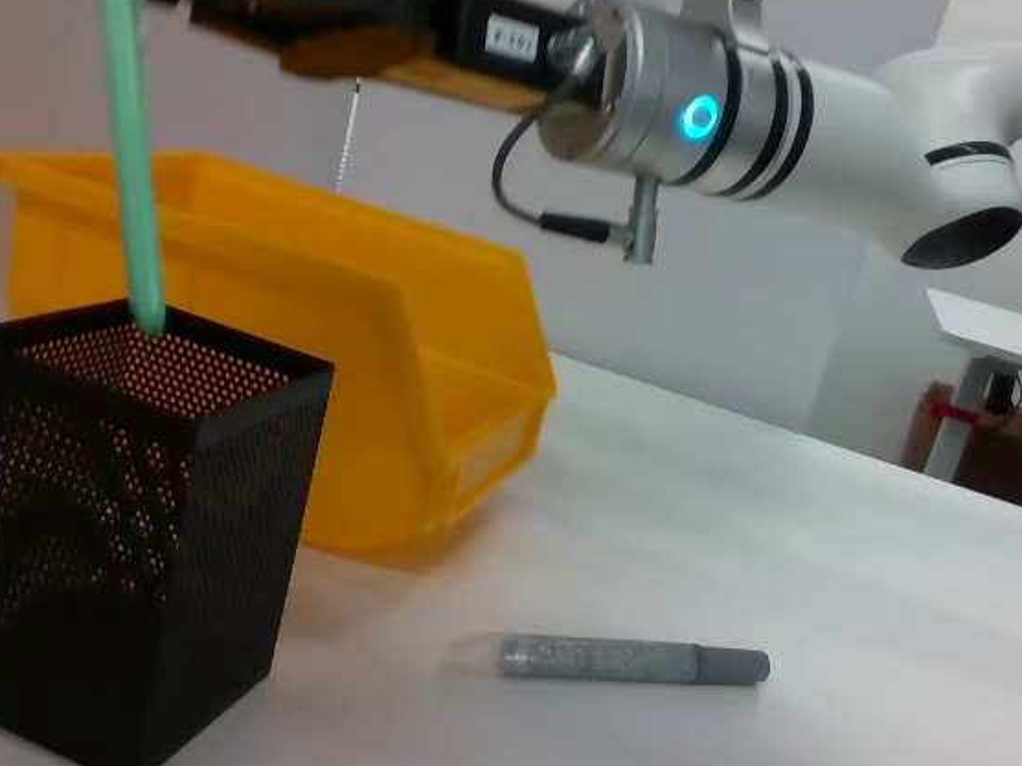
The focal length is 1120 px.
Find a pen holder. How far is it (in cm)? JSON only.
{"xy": [138, 544], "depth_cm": 28.7}
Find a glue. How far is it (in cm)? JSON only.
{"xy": [633, 662], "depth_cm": 41.4}
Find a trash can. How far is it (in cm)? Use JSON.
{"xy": [267, 214], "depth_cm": 55.8}
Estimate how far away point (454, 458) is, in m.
0.425
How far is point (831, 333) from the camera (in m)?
0.803
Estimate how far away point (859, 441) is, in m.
2.694
